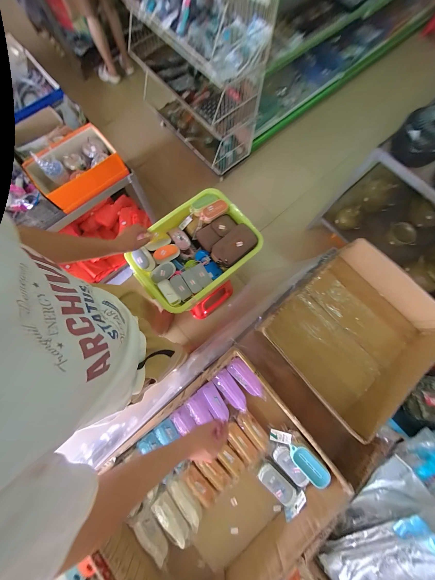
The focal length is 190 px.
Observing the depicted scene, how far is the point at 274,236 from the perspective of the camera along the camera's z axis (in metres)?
2.01

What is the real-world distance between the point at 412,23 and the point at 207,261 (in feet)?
8.15

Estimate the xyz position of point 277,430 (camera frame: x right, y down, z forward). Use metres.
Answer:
(0.197, 0.464, 0.633)

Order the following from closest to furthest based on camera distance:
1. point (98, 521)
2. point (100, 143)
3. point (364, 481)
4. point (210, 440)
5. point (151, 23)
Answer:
point (98, 521) < point (210, 440) < point (364, 481) < point (100, 143) < point (151, 23)

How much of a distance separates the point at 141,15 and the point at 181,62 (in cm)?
31.7

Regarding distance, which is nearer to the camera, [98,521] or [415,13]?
[98,521]

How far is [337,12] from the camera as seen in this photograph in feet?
4.08

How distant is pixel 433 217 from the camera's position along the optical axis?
124.6 centimetres

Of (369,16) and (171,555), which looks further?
(369,16)

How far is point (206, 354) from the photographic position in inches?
39.01

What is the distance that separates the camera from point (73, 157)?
0.83 meters

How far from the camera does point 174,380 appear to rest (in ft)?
3.76

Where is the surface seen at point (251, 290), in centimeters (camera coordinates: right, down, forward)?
(24.1, 0.6, 137.9)

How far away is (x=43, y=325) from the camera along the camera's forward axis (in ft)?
0.85

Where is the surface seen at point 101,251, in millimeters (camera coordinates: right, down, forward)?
(-347, -113, 573)

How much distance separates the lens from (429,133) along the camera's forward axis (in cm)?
76.3

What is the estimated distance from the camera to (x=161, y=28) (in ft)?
3.90

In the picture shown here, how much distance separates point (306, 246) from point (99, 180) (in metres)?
1.69

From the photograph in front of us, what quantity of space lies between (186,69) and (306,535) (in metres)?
2.58

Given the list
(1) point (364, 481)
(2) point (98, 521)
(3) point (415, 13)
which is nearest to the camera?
(2) point (98, 521)

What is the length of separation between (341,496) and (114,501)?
60.0 centimetres

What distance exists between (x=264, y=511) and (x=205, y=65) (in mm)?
2044

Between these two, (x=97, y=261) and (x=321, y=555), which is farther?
(x=97, y=261)
